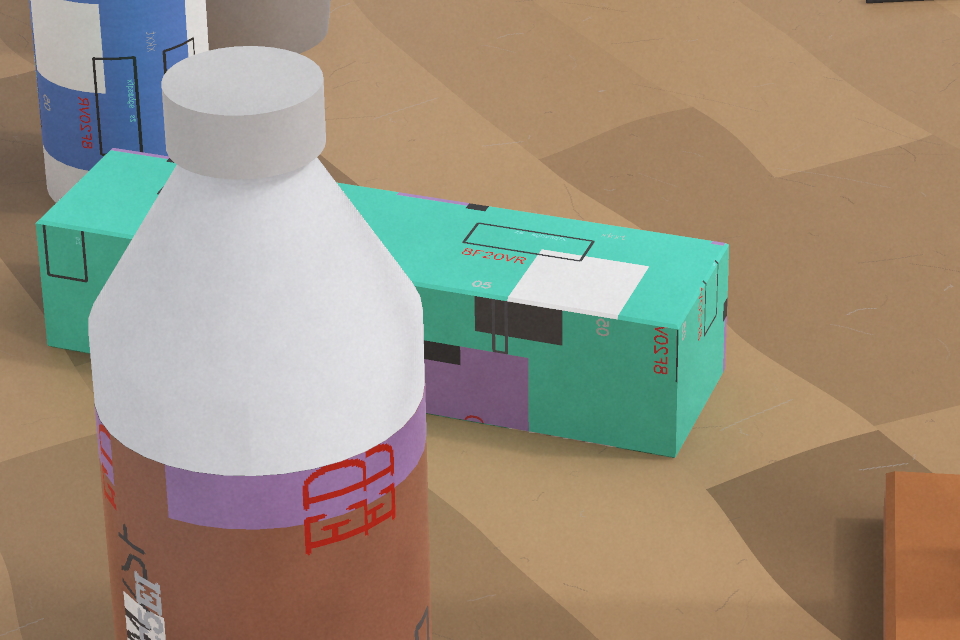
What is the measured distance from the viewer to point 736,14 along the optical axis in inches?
38.72

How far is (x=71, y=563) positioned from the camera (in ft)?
2.35

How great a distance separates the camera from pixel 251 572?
1.894 ft

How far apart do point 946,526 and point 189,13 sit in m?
0.28

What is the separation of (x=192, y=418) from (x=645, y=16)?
1.476 ft

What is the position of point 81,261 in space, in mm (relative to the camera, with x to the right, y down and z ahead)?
(-103, -15, 785)

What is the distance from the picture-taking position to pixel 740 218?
86.1 centimetres

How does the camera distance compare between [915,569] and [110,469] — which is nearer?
[110,469]

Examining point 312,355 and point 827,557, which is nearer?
point 312,355

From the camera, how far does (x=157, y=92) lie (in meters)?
0.85

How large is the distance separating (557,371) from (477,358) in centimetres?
2.1

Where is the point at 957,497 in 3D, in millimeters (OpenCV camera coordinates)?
(112, 41, 708)

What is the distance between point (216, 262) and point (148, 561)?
6.5cm

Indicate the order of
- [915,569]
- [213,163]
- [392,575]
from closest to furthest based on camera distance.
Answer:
[213,163], [392,575], [915,569]

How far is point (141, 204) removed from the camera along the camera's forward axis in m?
0.79

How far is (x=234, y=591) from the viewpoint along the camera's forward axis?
0.58 m

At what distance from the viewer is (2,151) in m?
0.90
